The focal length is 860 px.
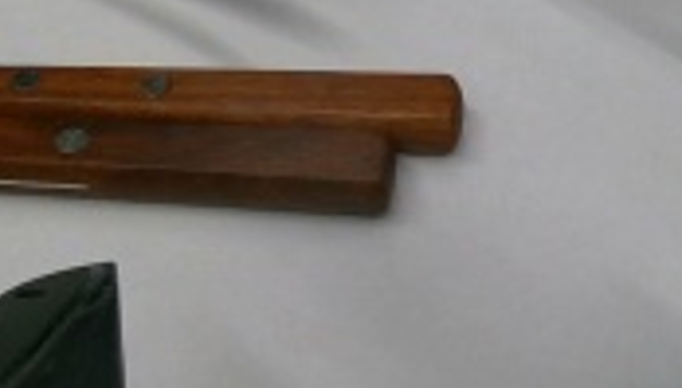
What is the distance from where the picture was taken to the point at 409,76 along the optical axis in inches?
6.79

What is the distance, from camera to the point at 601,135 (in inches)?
6.85

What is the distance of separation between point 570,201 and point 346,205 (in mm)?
43

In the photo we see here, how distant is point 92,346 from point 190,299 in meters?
0.068

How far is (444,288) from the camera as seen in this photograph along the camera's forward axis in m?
0.152

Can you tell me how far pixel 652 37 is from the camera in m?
0.193

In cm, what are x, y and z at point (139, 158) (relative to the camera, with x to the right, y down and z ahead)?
(-3.8, -0.6, 16.2)

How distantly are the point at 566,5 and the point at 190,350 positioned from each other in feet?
0.391

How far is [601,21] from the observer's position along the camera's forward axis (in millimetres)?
197

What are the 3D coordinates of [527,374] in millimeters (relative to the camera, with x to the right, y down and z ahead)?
(31, 30, 140)

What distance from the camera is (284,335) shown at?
14.6cm

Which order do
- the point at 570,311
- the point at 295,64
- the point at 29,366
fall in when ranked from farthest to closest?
the point at 295,64 → the point at 570,311 → the point at 29,366

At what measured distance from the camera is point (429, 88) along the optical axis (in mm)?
170

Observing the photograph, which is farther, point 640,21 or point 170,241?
point 640,21

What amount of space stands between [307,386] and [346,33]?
0.291 feet

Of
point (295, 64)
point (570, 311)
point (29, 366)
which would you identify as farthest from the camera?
point (295, 64)

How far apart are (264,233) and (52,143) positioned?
0.044 meters

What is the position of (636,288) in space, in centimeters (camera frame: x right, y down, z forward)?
(5.3, 1.7, 15.0)

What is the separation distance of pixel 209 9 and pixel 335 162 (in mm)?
65

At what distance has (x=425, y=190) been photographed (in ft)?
0.545

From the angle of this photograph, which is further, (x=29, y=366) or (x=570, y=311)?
(x=570, y=311)

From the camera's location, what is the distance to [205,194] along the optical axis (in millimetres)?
162
